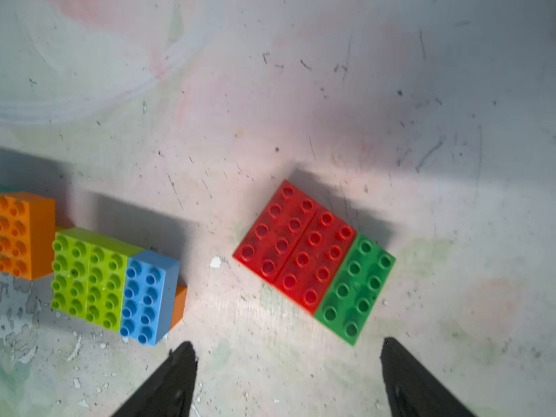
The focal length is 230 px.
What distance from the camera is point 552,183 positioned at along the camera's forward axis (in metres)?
0.157

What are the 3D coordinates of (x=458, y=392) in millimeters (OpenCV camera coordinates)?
(149, 142, 185)

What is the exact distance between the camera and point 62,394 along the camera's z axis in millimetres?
270

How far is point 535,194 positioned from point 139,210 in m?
0.316

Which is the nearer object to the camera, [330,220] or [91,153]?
[330,220]

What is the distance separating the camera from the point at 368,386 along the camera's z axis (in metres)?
0.200

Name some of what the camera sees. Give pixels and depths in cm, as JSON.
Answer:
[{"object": "red-and-green plastic lego slab", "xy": [314, 260], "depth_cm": 16.2}]

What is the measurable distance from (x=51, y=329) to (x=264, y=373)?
242mm

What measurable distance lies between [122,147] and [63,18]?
114 millimetres

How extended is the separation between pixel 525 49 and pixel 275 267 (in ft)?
0.696

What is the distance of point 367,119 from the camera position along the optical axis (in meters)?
0.176

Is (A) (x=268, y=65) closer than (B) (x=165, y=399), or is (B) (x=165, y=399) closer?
(B) (x=165, y=399)

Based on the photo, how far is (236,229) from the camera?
0.678 feet

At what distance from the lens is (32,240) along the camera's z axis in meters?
0.199

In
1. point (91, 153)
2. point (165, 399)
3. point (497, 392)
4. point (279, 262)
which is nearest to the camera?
point (165, 399)

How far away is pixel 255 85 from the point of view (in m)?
0.190

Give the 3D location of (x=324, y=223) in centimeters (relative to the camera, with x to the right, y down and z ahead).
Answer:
(3.3, 1.0, 16.5)

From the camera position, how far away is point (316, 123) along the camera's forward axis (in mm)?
184
